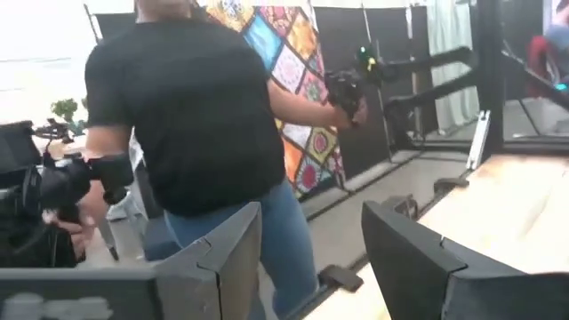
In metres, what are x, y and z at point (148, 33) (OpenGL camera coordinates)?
(-0.312, 0.292, -0.651)

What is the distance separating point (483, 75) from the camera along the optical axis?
0.667m

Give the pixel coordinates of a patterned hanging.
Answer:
(284, 80)

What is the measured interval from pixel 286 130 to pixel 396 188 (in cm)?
118.4

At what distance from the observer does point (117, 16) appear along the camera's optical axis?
1.685 metres

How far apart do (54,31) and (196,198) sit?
2.825 m

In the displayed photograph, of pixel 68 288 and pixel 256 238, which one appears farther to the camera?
pixel 256 238

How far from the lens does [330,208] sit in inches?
100.02

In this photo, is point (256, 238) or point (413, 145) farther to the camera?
point (413, 145)

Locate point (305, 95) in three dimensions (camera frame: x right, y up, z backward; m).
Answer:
(0.171, 0.572, -2.492)

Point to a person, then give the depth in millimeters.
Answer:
[205,124], 656 millimeters

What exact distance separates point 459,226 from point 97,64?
76.2 centimetres

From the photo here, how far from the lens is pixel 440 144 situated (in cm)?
82.6

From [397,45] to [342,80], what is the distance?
115.73 inches

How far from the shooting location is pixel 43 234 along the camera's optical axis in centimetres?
35.5

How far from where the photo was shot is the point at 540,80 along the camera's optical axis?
1.982 ft

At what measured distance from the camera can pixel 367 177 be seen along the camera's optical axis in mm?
3115

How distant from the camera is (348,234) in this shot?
2073 mm

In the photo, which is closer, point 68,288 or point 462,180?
point 68,288
